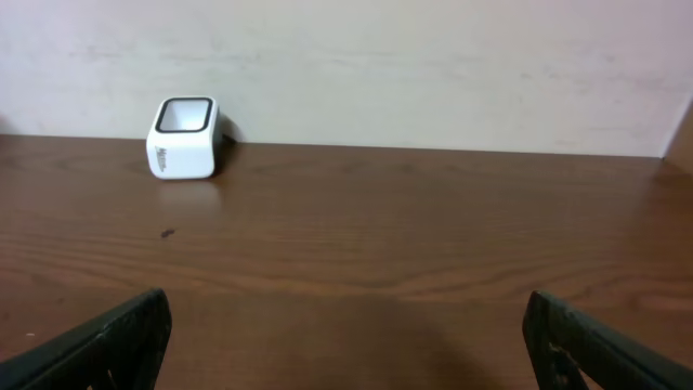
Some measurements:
Q1. Find the distance between the spot at pixel (596,158) and the camera. Roughly is fine.
A1. Around 0.59m.

Q2. I'd like the distance from the camera to the spot at pixel (602,25). Roughly is fine.
A2. Around 0.50m.

Q3. Is the spot at pixel (615,47) farther from the camera than the spot at pixel (244,228), or is it the other way around?
A3. The spot at pixel (615,47).

Q4. What distance is the spot at pixel (135,289) from the camera at? Roughly is fine.
A4. Around 0.32m.

Q5. Next, the distance between the spot at pixel (596,158) and the spot at pixel (145,94). Roughly is fine.
A5. Around 0.77m.

Q6. Straight-line distance, the spot at pixel (615,47) to the spot at pixel (602,25)? Roughly is fine.
A6. Around 0.04m.

Q7. Depth check: which is nearer the camera, the spot at pixel (145,94) or the spot at pixel (476,365)?
A7. The spot at pixel (476,365).

Q8. Find the real distance, not the image one, between the spot at pixel (476,365) and the spot at pixel (244,228). Roughly is fine.
A8. Around 0.27m.

